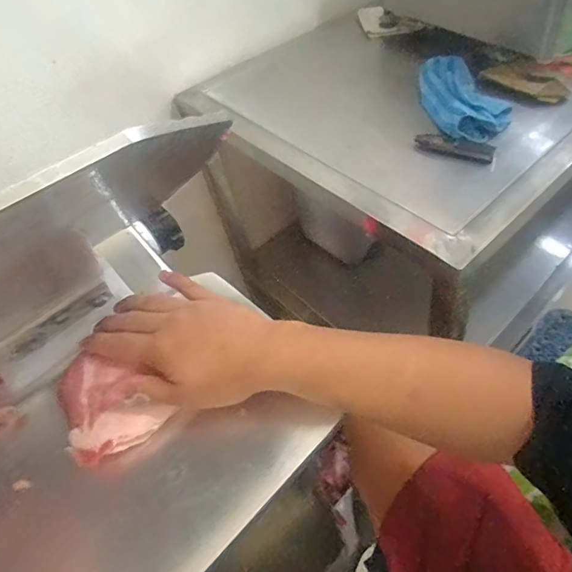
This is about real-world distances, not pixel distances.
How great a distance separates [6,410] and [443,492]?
1.468 ft

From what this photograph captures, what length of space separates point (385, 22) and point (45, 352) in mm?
943

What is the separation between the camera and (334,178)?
64.4 centimetres

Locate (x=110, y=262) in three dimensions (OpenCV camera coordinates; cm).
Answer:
(-18.2, -2.8, 51.2)

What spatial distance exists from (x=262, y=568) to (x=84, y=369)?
0.69m

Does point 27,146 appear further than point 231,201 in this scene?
No

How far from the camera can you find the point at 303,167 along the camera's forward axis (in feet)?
2.23

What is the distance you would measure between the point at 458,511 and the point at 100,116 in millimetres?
805

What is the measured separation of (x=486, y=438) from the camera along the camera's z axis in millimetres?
356

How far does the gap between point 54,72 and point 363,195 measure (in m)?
0.54

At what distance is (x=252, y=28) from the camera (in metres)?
1.01

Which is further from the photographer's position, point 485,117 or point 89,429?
point 485,117

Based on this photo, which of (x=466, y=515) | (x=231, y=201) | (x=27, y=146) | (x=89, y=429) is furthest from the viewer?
(x=231, y=201)

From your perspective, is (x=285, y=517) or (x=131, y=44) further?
(x=285, y=517)

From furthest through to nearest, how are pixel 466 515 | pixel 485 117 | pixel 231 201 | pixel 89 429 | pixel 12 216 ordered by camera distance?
pixel 231 201 → pixel 485 117 → pixel 466 515 → pixel 12 216 → pixel 89 429

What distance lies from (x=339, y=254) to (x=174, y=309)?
0.82 m

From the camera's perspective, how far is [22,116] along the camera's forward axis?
0.76 meters

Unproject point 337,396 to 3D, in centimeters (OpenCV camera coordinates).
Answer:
(4.2, 8.5, 37.4)

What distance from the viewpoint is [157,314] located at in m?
0.42

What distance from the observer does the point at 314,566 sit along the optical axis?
0.93m

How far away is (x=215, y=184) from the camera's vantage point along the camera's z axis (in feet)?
3.53

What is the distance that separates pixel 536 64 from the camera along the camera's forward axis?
734 mm

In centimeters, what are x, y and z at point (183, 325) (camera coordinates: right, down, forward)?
(-8.3, 3.0, 40.6)
